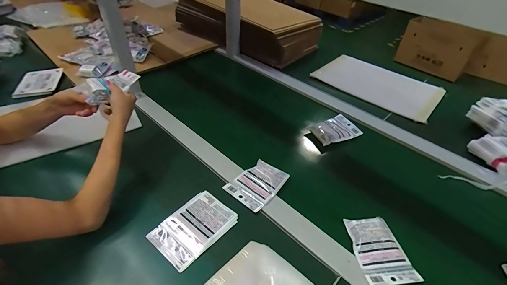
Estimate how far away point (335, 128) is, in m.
0.771
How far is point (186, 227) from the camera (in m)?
0.531
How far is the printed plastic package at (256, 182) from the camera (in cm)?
61.5
